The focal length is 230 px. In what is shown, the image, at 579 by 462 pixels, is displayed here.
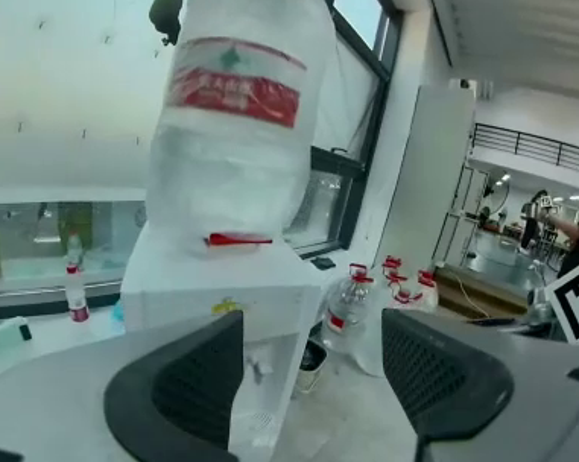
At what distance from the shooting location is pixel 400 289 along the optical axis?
114.0 cm

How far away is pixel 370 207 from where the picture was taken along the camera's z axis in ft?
5.85

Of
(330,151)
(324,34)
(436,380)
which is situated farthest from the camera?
(330,151)

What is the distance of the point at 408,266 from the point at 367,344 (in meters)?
0.76

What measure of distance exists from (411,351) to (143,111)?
0.92 m

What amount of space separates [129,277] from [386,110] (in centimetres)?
194.2

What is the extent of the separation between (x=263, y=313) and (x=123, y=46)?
0.88 metres

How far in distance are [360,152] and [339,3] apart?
3.558 ft

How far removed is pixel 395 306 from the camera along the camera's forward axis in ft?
3.61

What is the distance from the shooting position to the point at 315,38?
0.910 ft

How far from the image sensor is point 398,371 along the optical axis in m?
0.08

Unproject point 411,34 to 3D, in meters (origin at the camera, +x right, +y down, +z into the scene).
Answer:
(0.989, -1.635, 1.339)

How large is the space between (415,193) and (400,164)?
0.25 metres

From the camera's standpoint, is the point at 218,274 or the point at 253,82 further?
the point at 218,274

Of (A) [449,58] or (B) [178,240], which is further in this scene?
(A) [449,58]

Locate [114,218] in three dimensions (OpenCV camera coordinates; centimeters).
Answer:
(-64.4, -3.3, 75.0)

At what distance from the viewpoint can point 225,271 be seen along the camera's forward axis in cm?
33.3

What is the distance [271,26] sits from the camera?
9.17 inches

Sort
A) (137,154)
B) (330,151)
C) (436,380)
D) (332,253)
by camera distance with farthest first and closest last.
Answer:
(332,253), (330,151), (137,154), (436,380)

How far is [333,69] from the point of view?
113.7 cm

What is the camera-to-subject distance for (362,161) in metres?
1.72

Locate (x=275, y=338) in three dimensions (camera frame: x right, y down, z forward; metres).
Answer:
(-0.027, 0.194, 0.403)

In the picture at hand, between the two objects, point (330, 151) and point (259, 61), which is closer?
point (259, 61)
